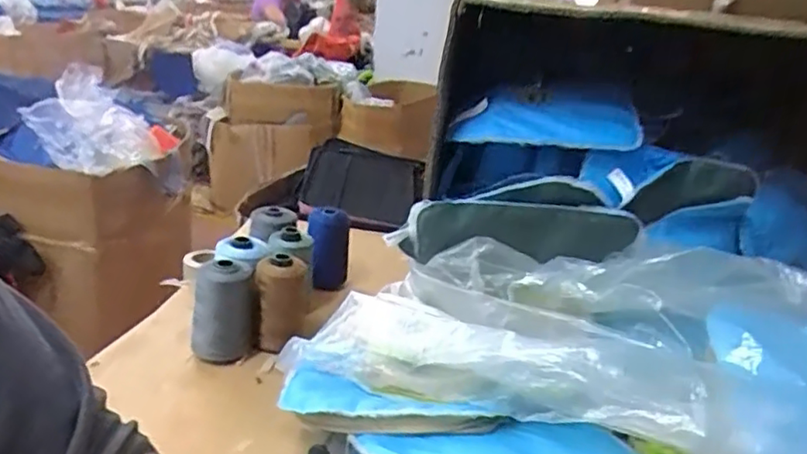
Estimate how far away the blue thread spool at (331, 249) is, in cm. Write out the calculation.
Edge pixels: (328, 207), (328, 291)
Actual span: about 12.3 cm
Apparent span = 291 - 207 = 84 px
Focal length: about 620 px
Depth = focal length * actual span / apparent span = 620 * 12.3 / 84 = 90.8 cm
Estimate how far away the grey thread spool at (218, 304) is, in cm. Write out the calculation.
Edge pixels: (226, 258), (220, 364)
Actual span: about 12.5 cm
Apparent span = sqrt((226 - 220)^2 + (364 - 258)^2) = 106 px
Depth = focal length * actual span / apparent span = 620 * 12.5 / 106 = 73.1 cm
